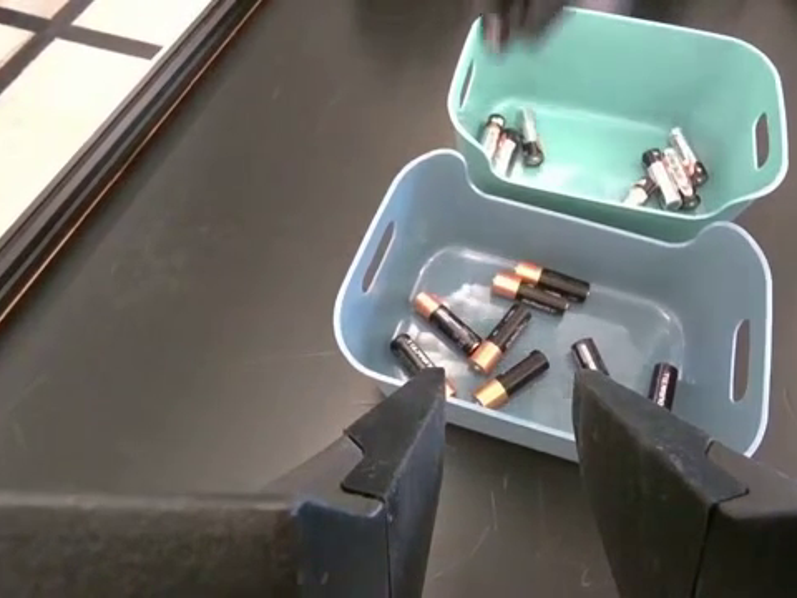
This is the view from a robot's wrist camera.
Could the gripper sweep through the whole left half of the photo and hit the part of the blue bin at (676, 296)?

no

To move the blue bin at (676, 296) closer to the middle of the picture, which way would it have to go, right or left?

left

